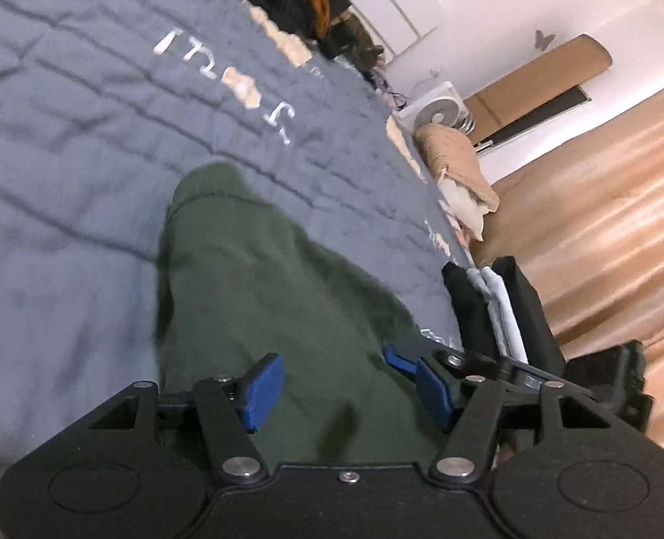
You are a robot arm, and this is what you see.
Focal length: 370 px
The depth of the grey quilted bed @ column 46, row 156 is 13.3 cm.
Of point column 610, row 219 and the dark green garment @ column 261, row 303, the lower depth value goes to the dark green garment @ column 261, row 303.
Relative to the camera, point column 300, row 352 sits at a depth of 17.7 cm.
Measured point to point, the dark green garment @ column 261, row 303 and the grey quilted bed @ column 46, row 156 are 13.5 cm apart.
